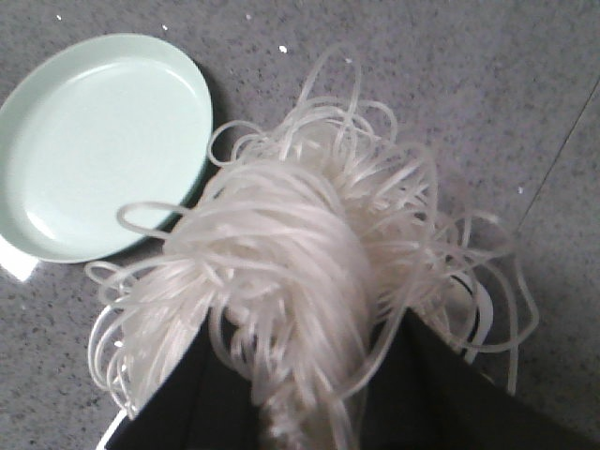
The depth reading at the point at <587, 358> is 24.8 cm.
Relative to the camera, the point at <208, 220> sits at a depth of 12.2 cm.
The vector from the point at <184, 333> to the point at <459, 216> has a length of 21.4 cm.
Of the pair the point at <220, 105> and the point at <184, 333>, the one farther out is the point at <220, 105>.
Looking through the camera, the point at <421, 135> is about 31.5 cm away.
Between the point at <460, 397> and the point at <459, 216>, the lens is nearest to the point at <460, 397>.
